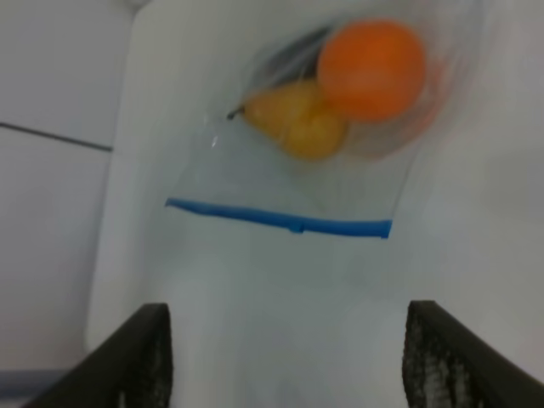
Please estimate how far the bag at (x=323, y=144) lies ahead of the gripper tips along its pointing axis. In cm, please.

Approx. 33.0 centimetres.

Which way should I jog the tool to line it up with the bag at (x=323, y=144), left or right?

Right.

